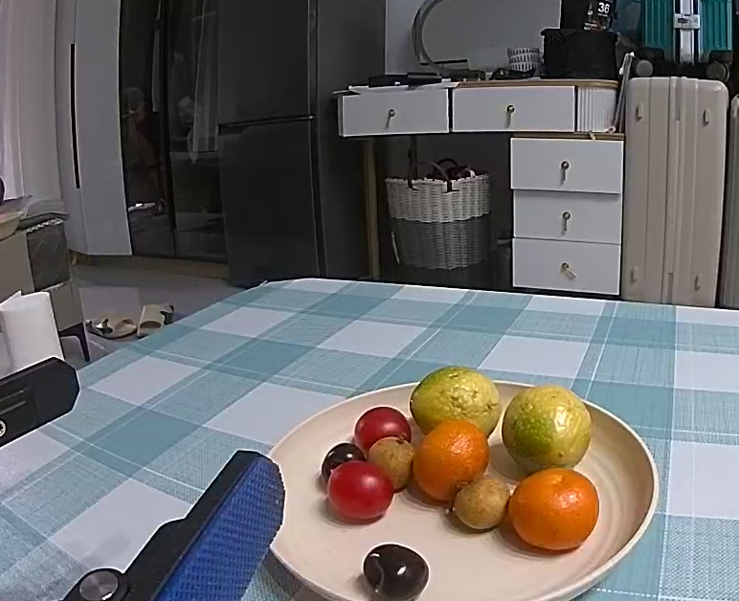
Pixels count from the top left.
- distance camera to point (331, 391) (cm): 45
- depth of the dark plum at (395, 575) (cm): 23
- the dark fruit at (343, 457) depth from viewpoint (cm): 31
